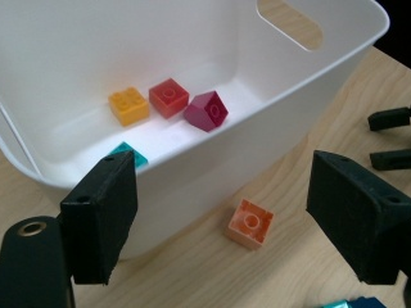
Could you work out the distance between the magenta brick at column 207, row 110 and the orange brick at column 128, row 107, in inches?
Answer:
Looks like 3 in.
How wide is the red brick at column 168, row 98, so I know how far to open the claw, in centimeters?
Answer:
Something like 4 cm.
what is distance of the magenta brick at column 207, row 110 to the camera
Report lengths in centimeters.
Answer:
Close to 28 cm.
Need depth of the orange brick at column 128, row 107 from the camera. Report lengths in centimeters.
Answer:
28 cm from the camera.
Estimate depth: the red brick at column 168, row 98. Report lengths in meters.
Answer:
0.29 m or so.
